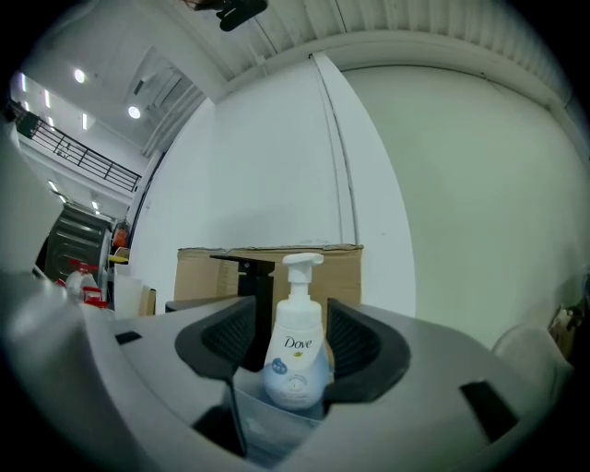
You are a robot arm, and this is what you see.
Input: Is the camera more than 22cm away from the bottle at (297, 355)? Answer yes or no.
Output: no
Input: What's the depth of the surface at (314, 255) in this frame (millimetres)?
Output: 127mm
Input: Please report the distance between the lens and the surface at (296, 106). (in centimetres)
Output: 48.1cm
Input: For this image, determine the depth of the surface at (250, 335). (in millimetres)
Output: 84mm
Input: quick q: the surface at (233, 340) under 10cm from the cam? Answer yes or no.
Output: yes
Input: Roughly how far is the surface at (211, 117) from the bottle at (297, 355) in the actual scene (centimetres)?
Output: 176.6cm
